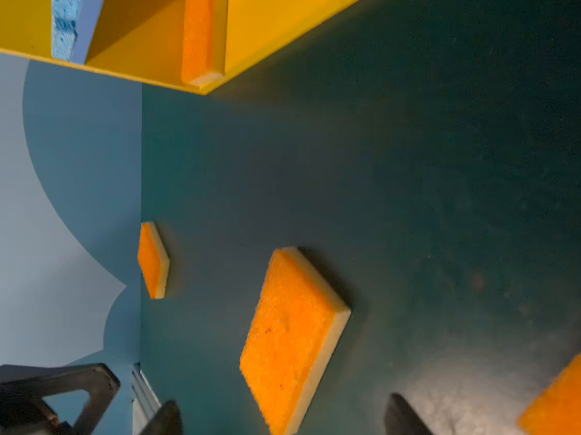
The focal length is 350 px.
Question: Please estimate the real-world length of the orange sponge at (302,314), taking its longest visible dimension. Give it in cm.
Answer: ~12.0 centimeters.

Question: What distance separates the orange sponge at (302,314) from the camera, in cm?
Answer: ~23.4 centimeters.

